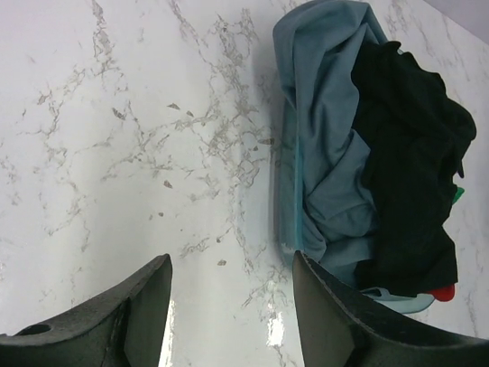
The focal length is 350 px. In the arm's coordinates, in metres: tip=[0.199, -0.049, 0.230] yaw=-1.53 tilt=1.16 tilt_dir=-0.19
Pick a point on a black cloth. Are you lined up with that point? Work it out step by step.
Black cloth: pixel (419, 133)
Where the gripper would land if lowered straight down: (125, 283)
Offset right in the image ≈ 0.255 m
Offset up in the image ≈ 0.150 m
Image right, in the arm's axes = (cos(yaw), sin(yaw)) = (cos(-1.53), sin(-1.53)) = (0.041, -0.999)
Image up, in the arm's axes = (-sin(yaw), cos(yaw)) = (0.999, 0.041)
Move = offset right × image right + offset up × image up = 0.255 × (0.041, -0.999) + 0.150 × (0.999, 0.041) = (0.160, -0.249) m
Target = tip + move = (0.199, -0.049) + (0.160, -0.249) = (0.359, -0.298) m
Length of the move = √(0.160² + (-0.249)²) = 0.296 m
Lined up (within 0.02 m)? 0.296 ≥ 0.02, so no
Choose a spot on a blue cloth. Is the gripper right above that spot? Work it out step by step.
Blue cloth: pixel (318, 38)
Where the gripper would land if lowered straight down: (125, 283)
Offset right in the image ≈ 0.153 m
Offset up in the image ≈ 0.244 m
Image right, in the arm's axes = (cos(yaw), sin(yaw)) = (cos(-1.53), sin(-1.53)) = (0.041, -0.999)
Image up, in the arm's axes = (-sin(yaw), cos(yaw)) = (0.999, 0.041)
Move = offset right × image right + offset up × image up = 0.153 × (0.041, -0.999) + 0.244 × (0.999, 0.041) = (0.250, -0.143) m
Target = tip + move = (0.199, -0.049) + (0.250, -0.143) = (0.449, -0.192) m
Length of the move = √(0.250² + (-0.143)²) = 0.288 m
Lined up (within 0.02 m)? 0.288 ≥ 0.02, so no
